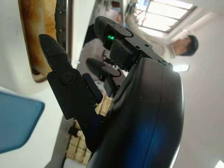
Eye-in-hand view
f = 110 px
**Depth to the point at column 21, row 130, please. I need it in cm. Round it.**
34 centimetres.

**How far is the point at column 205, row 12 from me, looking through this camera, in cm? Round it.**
210 centimetres.

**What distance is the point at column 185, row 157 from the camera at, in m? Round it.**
2.07 metres.

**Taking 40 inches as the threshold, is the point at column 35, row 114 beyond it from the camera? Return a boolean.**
False

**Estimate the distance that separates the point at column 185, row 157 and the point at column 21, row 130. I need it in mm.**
2835 millimetres.

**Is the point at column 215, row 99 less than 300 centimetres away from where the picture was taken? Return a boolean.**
True

